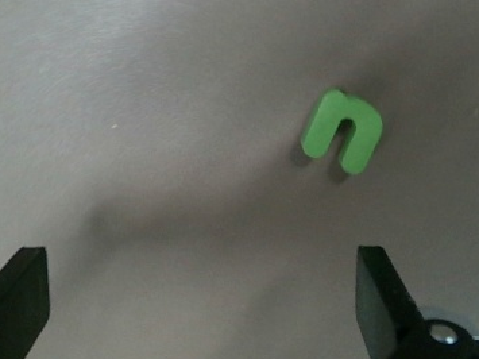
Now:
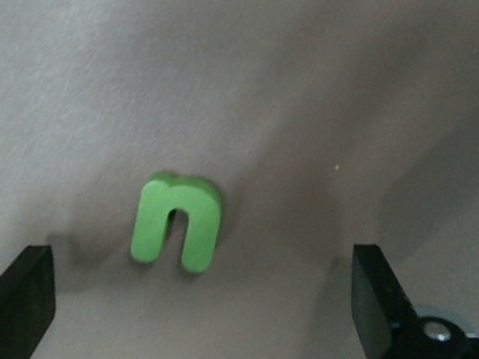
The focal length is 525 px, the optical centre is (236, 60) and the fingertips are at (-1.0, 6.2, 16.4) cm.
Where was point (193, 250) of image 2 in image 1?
[353, 154]
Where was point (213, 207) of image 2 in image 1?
[378, 123]
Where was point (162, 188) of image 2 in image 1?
[340, 99]
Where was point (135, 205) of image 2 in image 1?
[315, 107]
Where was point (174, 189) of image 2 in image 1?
[350, 102]
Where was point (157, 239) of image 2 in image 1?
[326, 140]
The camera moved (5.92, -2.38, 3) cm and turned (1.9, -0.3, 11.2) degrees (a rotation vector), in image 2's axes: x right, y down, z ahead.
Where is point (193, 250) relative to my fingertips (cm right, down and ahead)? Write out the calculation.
Same point in image 1: (353, 154)
Lens distortion: small
Without the rotation = (353, 154) rotated by (-1.9, 0.3, -11.2) degrees = (374, 147)
Shift in x = 374 − 193 = 181 px
Pixels from centre = 374 − 236 = 138 px
Depth = (focal length × move right − pixels from centre × move ahead) ÷ shift = (525 × 5.92 − 138 × 3) ÷ 181 = (3108 − 414) ÷ 181 = 2694 ÷ 181 = 14.9 cm
Right of the camera = (x − centre x) × depth ÷ focal length = (193 − 236) × 14.9 ÷ 525 = -1.2 cm
Down from the camera = (y − centre y) × depth ÷ focal length = (250 − 60) × 14.9 ÷ 525 = 5.4 cm
Offset = (right, down, depth) − fingertips = (-1.2, 5.4, 14.9) − (-1.0, 6.2, 16.4) = (-0.2, -0.8, -1.5) cm
Would closing now pinch that exact spot? yes
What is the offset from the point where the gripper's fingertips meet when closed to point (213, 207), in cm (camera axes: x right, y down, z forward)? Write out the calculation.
Same point in image 1: (378, 123)
Lens distortion: small
Without the rotation = (378, 123) rotated by (-1.9, 0.3, -11.2) degrees = (393, 111)
Shift in x = 393 − 213 = 180 px
Pixels from centre = 393 − 236 = 157 px
Depth = (focal length × move right − pixels from centre × move ahead) ÷ shift = (525 × 5.92 − 157 × 3) ÷ 180 = (3108 − 471) ÷ 180 = 2637 ÷ 180 = 14.7 cm
Right of the camera = (x − centre x) × depth ÷ focal length = (213 − 236) × 14.7 ÷ 525 = -0.6 cm
Down from the camera = (y − centre y) × depth ÷ focal length = (207 − 60) × 14.7 ÷ 525 = 4.1 cm
Offset = (right, down, depth) − fingertips = (-0.6, 4.1, 14.7) − (-1.0, 6.2, 16.4) = (0.4, -2.1, -1.7) cm
Would closing now pinch that exact spot? no
